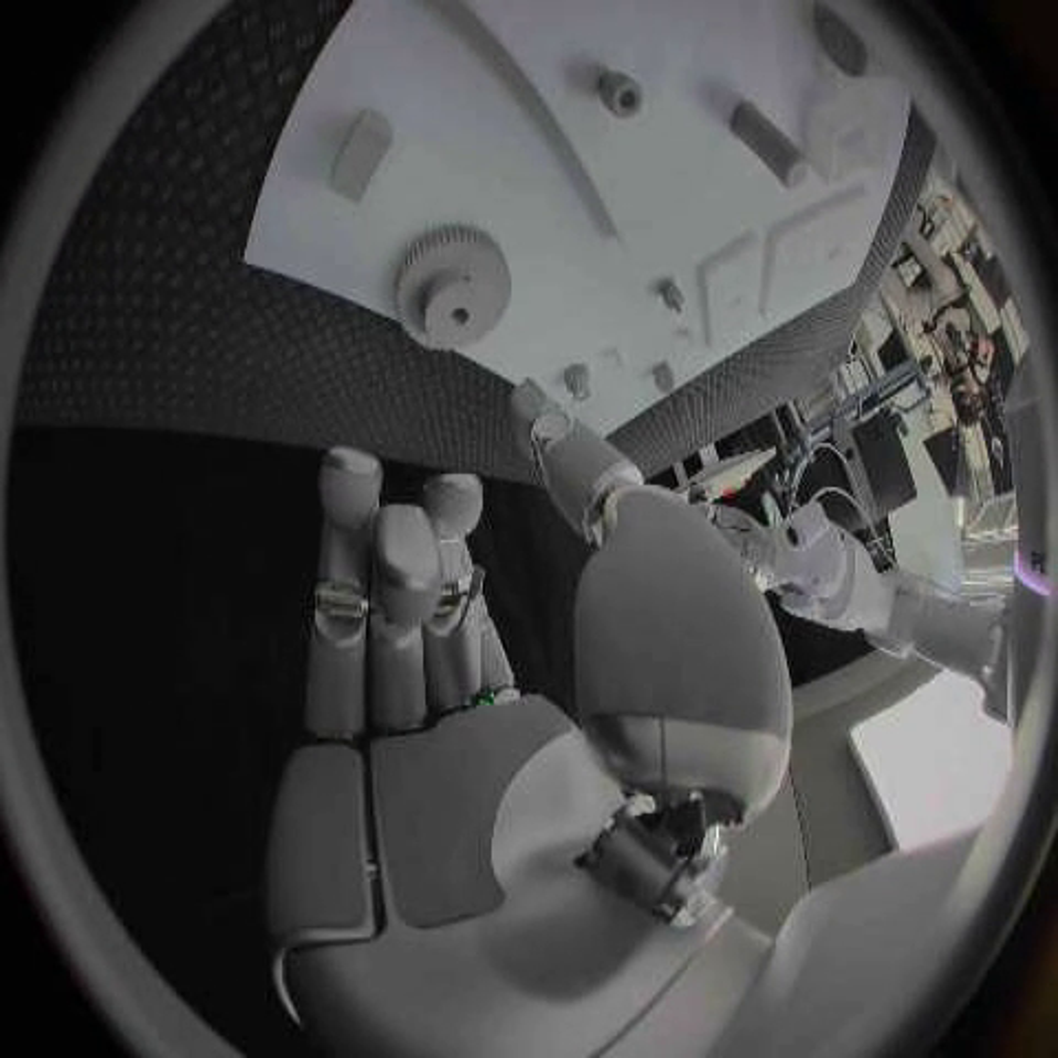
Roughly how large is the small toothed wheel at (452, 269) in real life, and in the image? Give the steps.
Actual size ≈ 5.1 cm
Edges: (452, 225), (452, 347)
Apparent size = 347 - 225 = 122 px
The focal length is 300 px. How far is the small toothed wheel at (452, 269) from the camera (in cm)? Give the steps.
Depth = focal length · actual size / apparent size = 300 · 5.1 / 122 = 12.5 cm
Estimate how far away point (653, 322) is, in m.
0.205
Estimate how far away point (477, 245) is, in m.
0.113
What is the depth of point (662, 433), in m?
0.460
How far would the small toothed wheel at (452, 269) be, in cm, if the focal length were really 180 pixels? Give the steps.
Depth = focal length · actual size / apparent size = 180 · 5.1 / 122 = 7.5 cm
